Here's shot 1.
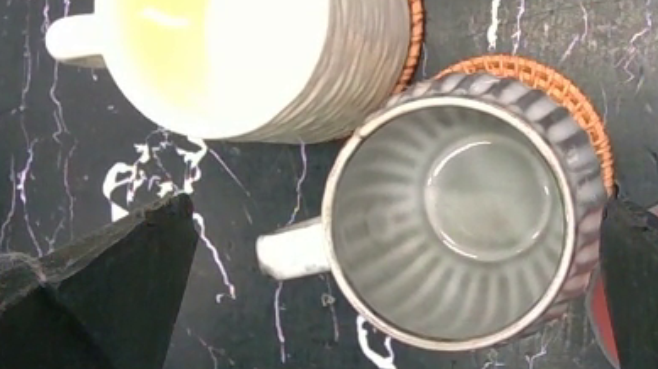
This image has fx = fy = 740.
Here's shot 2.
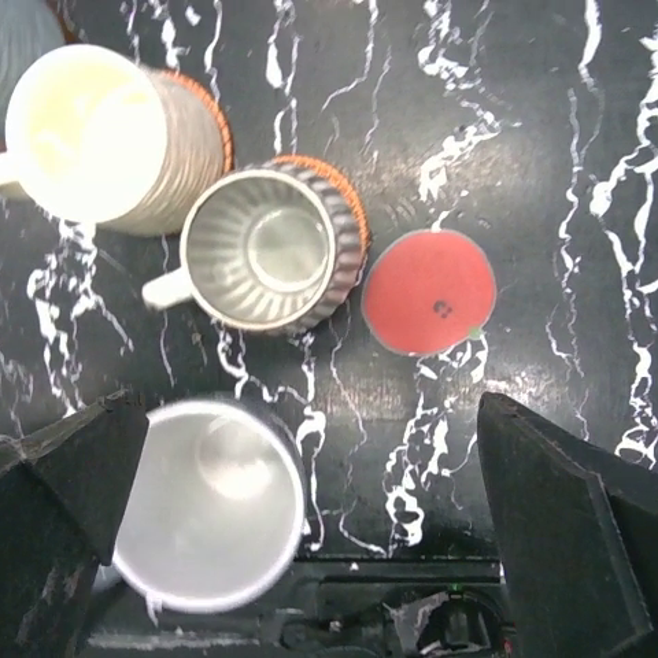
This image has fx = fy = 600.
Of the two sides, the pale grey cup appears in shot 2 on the left.
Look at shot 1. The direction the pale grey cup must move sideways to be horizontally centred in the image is left.
